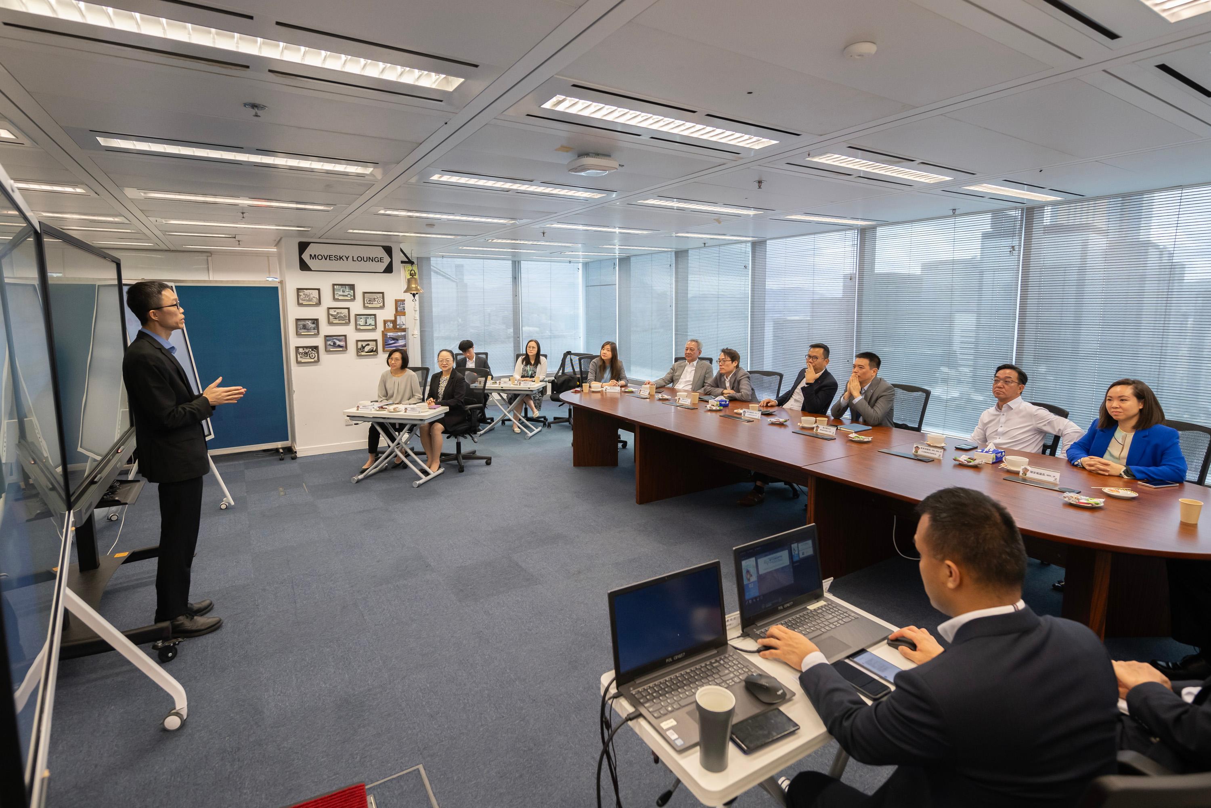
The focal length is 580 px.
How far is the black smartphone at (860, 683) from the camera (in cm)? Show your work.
Edges: (831, 664), (885, 696)
Real size across the view: about 16.4 cm
Size in pixels = sqrt((885 - 831)^2 + (696 - 664)^2) = 63 px
Distance = focal length * real size / size in pixels = 580 * 16.4 / 63 = 151.0 cm
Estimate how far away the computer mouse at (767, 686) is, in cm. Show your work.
Edges: (748, 675), (782, 700)
Real size across the view: about 10.7 cm
Size in pixels = sqrt((782 - 748)^2 + (700 - 675)^2) = 42 px
Distance = focal length * real size / size in pixels = 580 * 10.7 / 42 = 147.8 cm
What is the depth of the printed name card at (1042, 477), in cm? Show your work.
Edges: (1020, 472), (1058, 481)
Real size across the view: about 21.6 cm
Size in pixels = sqrt((1058 - 1020)^2 + (481 - 472)^2) = 39 px
Distance = focal length * real size / size in pixels = 580 * 21.6 / 39 = 321.2 cm
